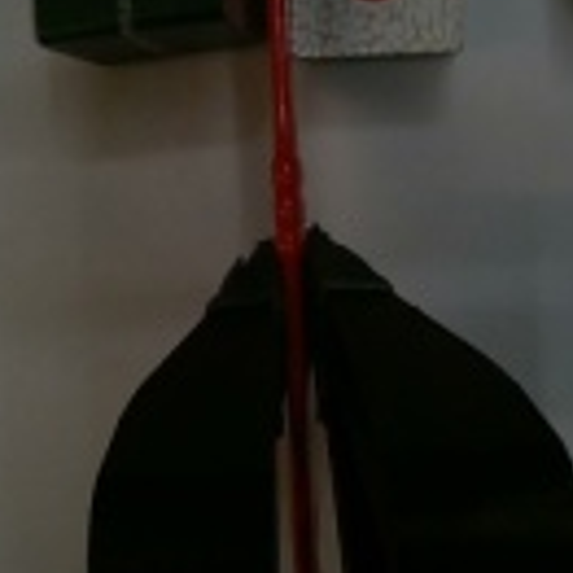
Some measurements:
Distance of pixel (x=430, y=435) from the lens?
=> 0.080 metres
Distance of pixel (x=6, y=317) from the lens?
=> 0.180 metres
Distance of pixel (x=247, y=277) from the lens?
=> 0.120 metres
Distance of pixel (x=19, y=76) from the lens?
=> 0.171 metres
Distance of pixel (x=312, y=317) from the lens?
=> 0.117 metres
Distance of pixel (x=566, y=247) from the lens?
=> 0.155 metres
